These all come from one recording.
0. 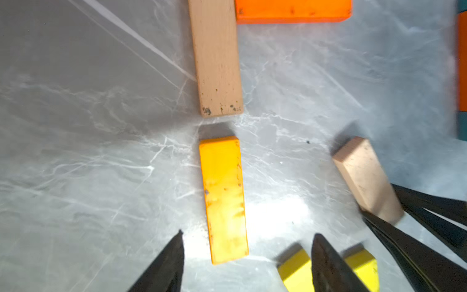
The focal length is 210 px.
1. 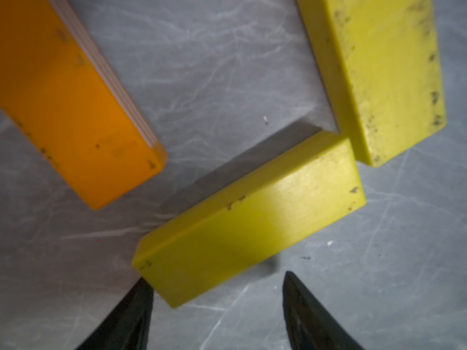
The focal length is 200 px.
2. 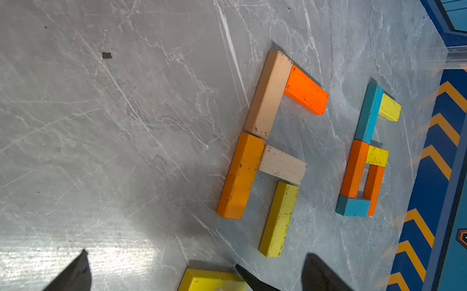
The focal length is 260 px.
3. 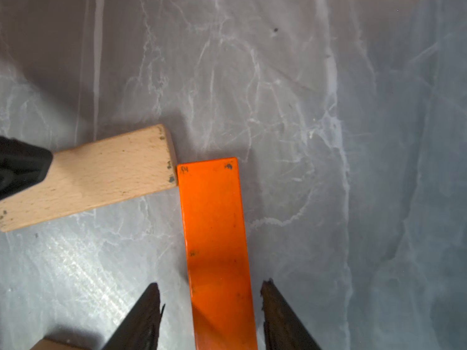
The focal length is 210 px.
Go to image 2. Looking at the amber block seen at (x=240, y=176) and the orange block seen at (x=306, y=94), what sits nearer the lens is the amber block.
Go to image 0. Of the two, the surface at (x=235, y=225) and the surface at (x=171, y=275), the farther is the surface at (x=235, y=225).
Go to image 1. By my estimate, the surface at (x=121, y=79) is 64 millimeters from the camera.
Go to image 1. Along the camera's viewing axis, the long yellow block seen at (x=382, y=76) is 64 millimeters out.
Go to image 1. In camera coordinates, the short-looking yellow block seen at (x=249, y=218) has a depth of 73 millimeters.
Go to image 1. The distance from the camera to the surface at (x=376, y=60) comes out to 62 millimeters.
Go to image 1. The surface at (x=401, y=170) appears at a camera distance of 96 millimeters.
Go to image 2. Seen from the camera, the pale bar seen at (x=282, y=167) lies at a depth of 320 millimeters.
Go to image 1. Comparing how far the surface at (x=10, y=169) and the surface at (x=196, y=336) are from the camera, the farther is the surface at (x=196, y=336).
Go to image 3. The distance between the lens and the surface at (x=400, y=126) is 124 millimeters.
